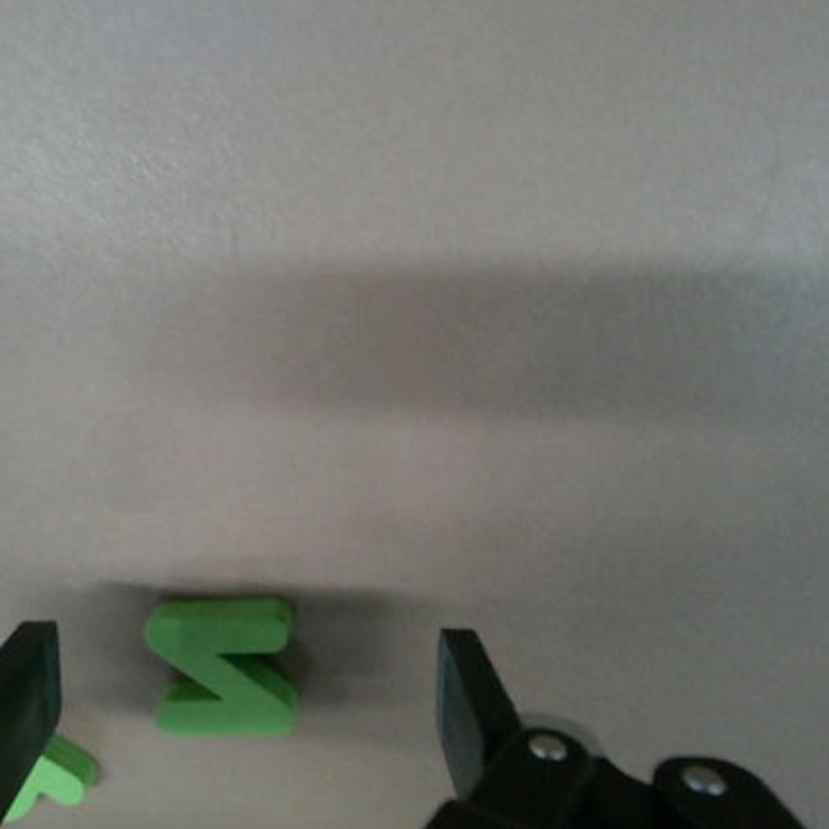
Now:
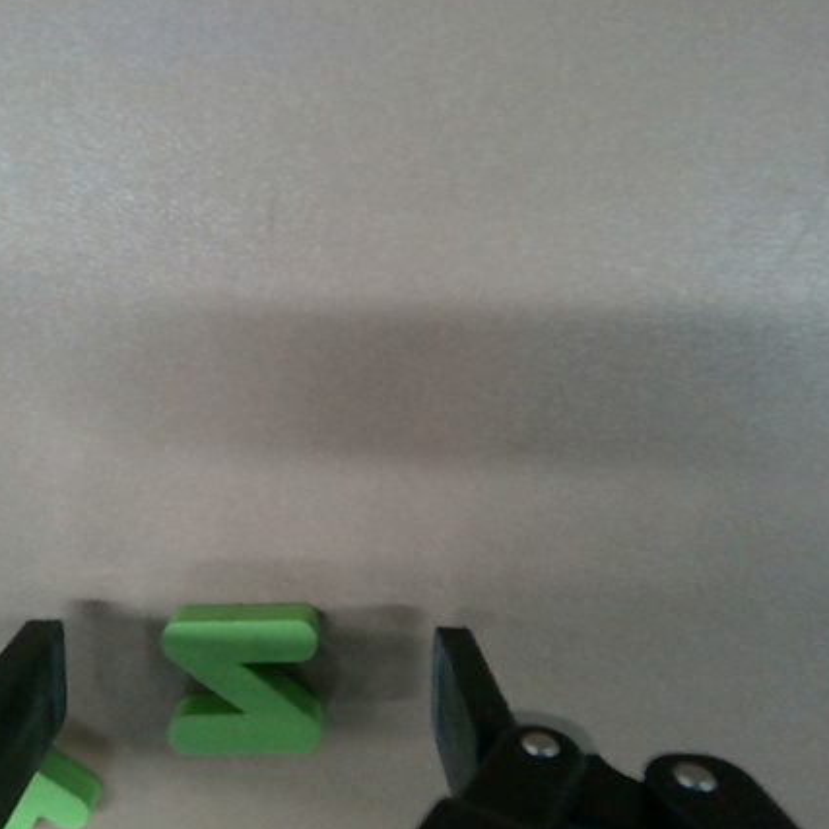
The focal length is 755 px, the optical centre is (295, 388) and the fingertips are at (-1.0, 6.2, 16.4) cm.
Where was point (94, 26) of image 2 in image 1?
[103, 18]
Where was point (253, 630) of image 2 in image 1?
[229, 623]
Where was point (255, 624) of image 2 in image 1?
[230, 618]
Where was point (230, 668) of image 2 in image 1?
[208, 659]
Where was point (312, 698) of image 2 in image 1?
[287, 685]
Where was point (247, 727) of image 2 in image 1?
[225, 711]
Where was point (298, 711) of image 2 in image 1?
[272, 697]
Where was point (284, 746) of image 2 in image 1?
[260, 729]
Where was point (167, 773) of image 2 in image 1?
[156, 752]
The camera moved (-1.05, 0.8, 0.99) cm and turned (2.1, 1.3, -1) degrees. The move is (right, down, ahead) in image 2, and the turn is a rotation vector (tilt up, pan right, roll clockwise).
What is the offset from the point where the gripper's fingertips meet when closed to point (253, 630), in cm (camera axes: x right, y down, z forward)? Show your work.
Same point in image 1: (229, 623)
Lens distortion: small
Corrected for the turn = (229, 623) rotated by (-2.1, -1.3, 1) degrees = (206, 653)
Disparity in x = 206 - 253 = -47 px
Pixels from centre = 206 - 295 = -89 px
Depth = (focal length · move right - pixels from centre · move ahead) / disparity = (755 · (-1.05) - (-89) · 0.99) / (-47) = (-792.75 - (-88.11)) / (-47) = -704.64 / (-47) = 15.0 cm
Right of the camera = (x - centre x) · depth / focal length = (253 - 295) · 15.0 / 755 = -0.8 cm
Down from the camera = (y - centre y) · depth / focal length = (630 - 388) · 15.0 / 755 = 4.8 cm
Offset = (right, down, depth) - fingertips = (-0.8, 4.8, 15.0) - (-1.0, 6.2, 16.4) = (0.2, -1.4, -1.4) cm
Between the fingers? maybe
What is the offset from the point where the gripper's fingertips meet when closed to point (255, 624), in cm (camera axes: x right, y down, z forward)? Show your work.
Same point in image 1: (230, 618)
Lens distortion: small
Corrected for the turn = (230, 618) rotated by (-2.1, -1.3, 1) degrees = (208, 648)
Disparity in x = 208 - 255 = -47 px
Pixels from centre = 208 - 295 = -87 px
Depth = (focal length · move right - pixels from centre · move ahead) / disparity = (755 · (-1.05) - (-87) · 0.99) / (-47) = (-792.75 - (-86.13)) / (-47) = -706.62 / (-47) = 15.0 cm
Right of the camera = (x - centre x) · depth / focal length = (255 - 295) · 15.0 / 755 = -0.8 cm
Down from the camera = (y - centre y) · depth / focal length = (624 - 388) · 15.0 / 755 = 4.7 cm
Offset = (right, down, depth) - fingertips = (-0.8, 4.7, 15.0) - (-1.0, 6.2, 16.4) = (0.2, -1.5, -1.4) cm
Between the fingers? maybe
